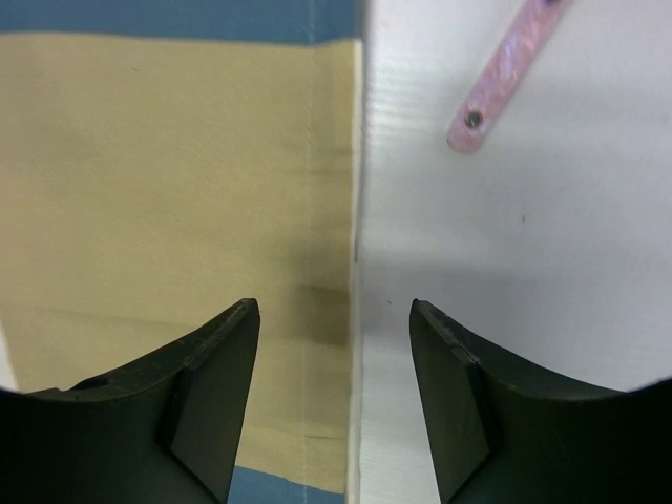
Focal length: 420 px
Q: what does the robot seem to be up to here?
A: unclear, maybe reaching for something on the table
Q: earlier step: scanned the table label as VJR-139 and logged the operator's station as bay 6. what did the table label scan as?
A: the table label scanned as VJR-139.
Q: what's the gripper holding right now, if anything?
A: nothing, it's empty
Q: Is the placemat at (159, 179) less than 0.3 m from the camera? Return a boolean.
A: True
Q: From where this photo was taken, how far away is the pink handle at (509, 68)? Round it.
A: The camera sees the pink handle at (509, 68) at a depth of 0.15 m.
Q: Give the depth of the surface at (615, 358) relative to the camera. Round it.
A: Seen from the camera, the surface at (615, 358) lies at a depth of 0.17 m.
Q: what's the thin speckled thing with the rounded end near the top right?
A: it's a pink strip with a dark hole near its end, maybe the handle of a utensil.
